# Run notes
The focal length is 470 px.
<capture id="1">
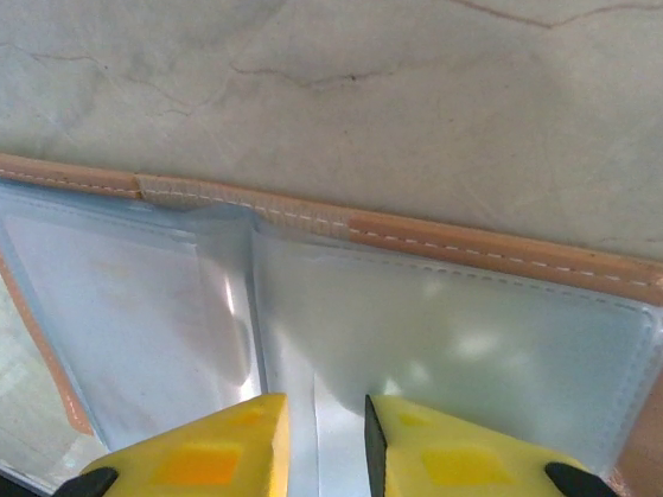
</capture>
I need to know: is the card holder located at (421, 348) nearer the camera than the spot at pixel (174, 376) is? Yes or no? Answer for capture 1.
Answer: yes
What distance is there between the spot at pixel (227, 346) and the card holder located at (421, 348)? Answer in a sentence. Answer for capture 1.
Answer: It's about 4 cm.
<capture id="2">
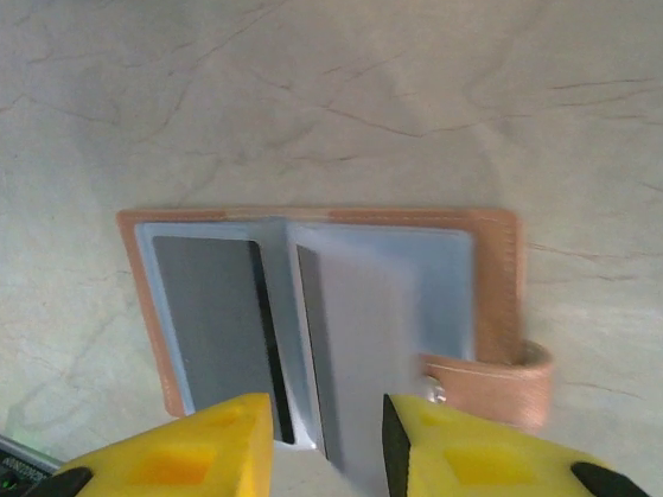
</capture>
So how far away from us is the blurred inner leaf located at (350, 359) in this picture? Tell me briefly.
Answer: Approximately 16 cm.
